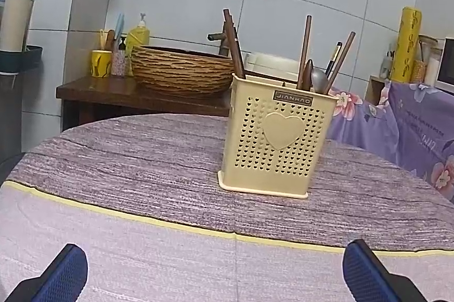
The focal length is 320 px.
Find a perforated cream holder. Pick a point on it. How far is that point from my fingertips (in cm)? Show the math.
Where the fingertips would meet: at (214, 237), depth ≈ 13.1 cm
Perforated cream holder: at (279, 125), depth ≈ 40.8 cm
Ahead = object depth − fingertip depth = 40.8 − 13.1 = 27.7 cm
Right of the fingertips ≈ 8.4 cm
Down from the fingertips ≈ -7.2 cm
Total distance = √(ahead² + right² + down²) = √(27.7² + 8.4² + (-7.2)²) = 29.8 cm
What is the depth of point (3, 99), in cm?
84.1
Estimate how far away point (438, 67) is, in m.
1.04
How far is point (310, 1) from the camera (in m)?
1.29
